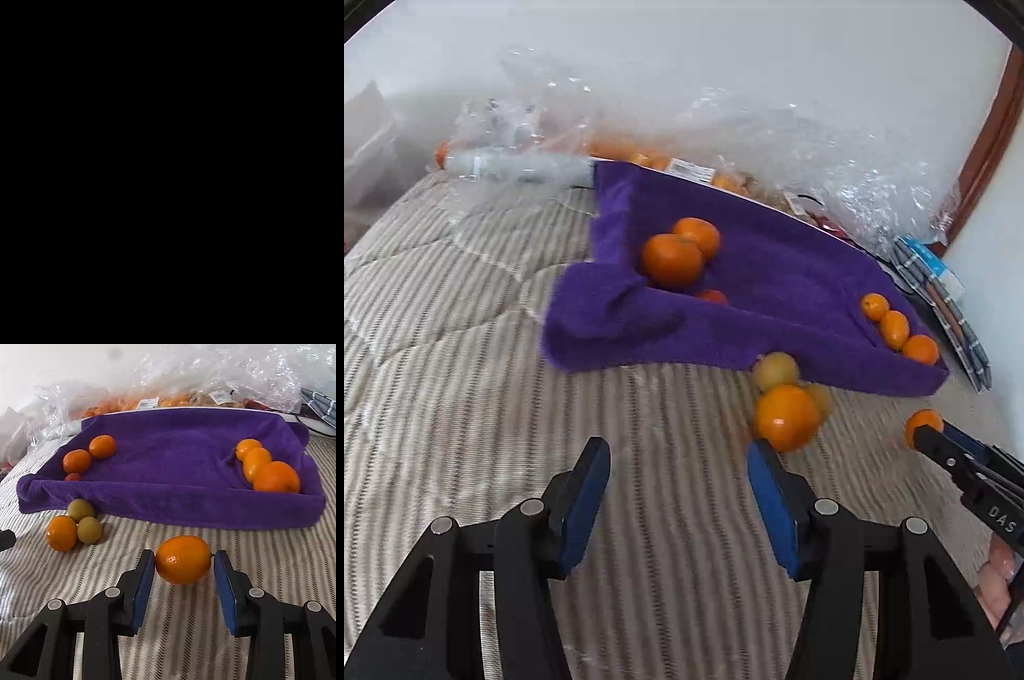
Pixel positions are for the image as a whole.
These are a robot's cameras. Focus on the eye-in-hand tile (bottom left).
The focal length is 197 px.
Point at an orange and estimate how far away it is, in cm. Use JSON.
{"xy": [182, 559], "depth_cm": 11.0}
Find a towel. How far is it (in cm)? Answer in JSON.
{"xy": [180, 454], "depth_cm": 25.0}
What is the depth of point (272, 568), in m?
0.135
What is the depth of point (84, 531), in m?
0.156
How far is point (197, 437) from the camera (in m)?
0.274
